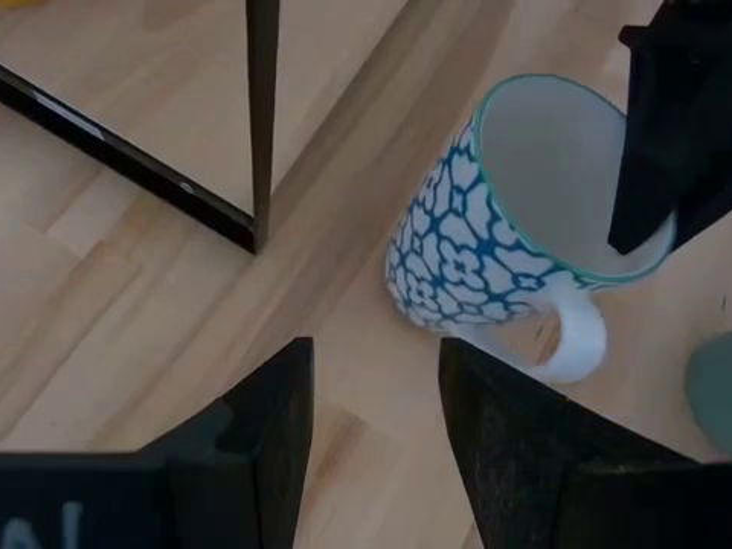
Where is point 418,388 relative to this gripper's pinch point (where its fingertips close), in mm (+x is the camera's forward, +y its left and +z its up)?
(148, -22, -39)

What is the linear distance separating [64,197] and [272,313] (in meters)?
0.121

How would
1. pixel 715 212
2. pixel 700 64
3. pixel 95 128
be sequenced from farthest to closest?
pixel 95 128 → pixel 715 212 → pixel 700 64

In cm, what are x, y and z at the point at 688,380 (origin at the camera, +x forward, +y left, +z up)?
(29.0, -18.5, -6.1)

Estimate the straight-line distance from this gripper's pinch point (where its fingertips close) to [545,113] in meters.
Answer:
0.125

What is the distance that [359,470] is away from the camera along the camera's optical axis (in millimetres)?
240

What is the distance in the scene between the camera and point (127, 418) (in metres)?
0.222

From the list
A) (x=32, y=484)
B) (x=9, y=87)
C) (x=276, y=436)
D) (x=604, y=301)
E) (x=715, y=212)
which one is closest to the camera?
(x=32, y=484)

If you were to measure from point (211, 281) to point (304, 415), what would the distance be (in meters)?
0.176

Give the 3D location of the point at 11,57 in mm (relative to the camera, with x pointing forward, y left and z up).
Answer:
(209, 157, 96)

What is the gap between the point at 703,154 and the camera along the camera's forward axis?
0.166 meters

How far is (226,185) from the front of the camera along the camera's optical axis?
21.5 cm

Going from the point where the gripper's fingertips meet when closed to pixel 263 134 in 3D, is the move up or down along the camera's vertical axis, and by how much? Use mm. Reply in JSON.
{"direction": "up", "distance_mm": 62}

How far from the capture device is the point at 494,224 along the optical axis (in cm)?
16.3

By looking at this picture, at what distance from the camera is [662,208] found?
177mm

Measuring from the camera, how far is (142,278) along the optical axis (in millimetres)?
240

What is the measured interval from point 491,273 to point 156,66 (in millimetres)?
176

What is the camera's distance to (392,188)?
0.935ft

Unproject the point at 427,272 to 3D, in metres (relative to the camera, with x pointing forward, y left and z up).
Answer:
(0.208, -0.025, 0.001)

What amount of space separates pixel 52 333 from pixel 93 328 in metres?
0.018

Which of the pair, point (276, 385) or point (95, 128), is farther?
point (95, 128)

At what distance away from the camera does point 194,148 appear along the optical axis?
0.216m

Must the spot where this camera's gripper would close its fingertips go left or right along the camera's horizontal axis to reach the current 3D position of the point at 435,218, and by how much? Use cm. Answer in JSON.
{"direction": "right", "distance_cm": 2.2}

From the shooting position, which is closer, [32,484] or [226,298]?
[32,484]

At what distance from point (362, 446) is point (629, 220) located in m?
0.155

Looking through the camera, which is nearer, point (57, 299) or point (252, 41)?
point (252, 41)

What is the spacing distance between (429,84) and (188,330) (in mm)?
206
